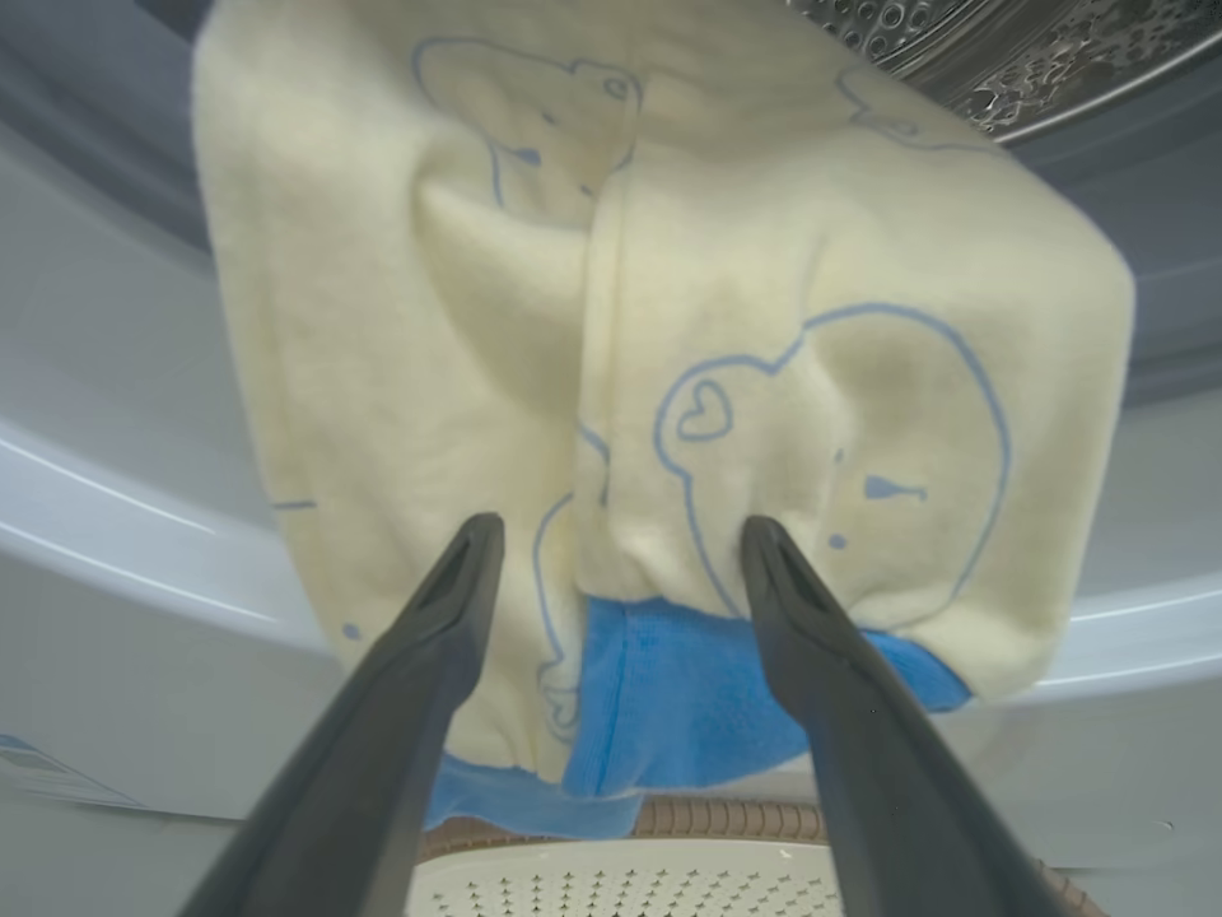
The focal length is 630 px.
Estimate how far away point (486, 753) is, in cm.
13.1
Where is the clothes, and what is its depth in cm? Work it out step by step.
Position in the image: (700, 320)
Edges: (248, 419), (1116, 419)
Size in pixels = 1116 - 248 = 868 px
Actual size ≈ 13.2 cm
Depth = focal length × actual size / size in pixels = 630 × 13.2 / 868 = 9.6 cm
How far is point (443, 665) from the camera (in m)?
0.07
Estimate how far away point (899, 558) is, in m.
0.10
